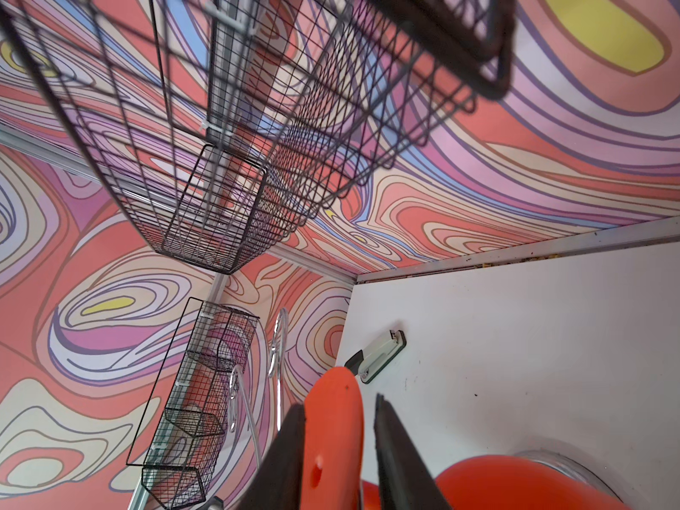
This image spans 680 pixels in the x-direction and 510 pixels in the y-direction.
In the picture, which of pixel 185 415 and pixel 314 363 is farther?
pixel 314 363

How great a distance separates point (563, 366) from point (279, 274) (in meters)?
0.678

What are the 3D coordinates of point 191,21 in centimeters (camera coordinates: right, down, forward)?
(-14.8, -21.9, 28.1)

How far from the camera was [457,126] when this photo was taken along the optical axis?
0.303m

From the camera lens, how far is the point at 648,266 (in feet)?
1.009

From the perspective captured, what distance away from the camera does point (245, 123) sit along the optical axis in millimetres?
373

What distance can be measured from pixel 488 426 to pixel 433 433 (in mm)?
100

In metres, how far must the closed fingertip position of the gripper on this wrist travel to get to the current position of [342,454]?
0.013

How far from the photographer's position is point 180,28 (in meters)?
0.293

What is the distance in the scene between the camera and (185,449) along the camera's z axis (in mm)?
666

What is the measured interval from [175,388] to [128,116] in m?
0.552

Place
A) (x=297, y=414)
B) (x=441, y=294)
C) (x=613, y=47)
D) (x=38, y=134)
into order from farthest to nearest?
(x=38, y=134)
(x=441, y=294)
(x=613, y=47)
(x=297, y=414)

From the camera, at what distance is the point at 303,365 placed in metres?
0.840

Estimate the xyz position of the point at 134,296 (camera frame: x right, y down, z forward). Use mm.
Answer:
(-497, 92, 679)

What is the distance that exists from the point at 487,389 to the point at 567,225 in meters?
0.238

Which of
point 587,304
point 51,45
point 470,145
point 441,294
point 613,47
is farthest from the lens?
point 441,294

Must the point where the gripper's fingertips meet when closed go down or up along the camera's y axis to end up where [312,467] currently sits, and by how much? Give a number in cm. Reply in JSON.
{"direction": "down", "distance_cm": 2.1}

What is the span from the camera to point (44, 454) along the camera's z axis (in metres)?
0.574

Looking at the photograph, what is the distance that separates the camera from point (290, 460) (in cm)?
6.9

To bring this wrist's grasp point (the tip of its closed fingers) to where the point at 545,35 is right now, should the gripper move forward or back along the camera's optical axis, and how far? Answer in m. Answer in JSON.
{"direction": "forward", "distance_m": 0.115}

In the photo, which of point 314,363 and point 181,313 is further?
point 314,363

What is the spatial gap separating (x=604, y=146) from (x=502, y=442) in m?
0.337

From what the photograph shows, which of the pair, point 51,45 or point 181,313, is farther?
point 181,313

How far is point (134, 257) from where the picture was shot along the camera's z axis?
2.263ft

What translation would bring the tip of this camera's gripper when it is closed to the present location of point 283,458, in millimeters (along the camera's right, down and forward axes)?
(-11, -4, -26)

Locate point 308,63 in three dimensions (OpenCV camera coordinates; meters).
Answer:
(-0.032, -0.180, 0.284)

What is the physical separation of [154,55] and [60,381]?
2.184 feet
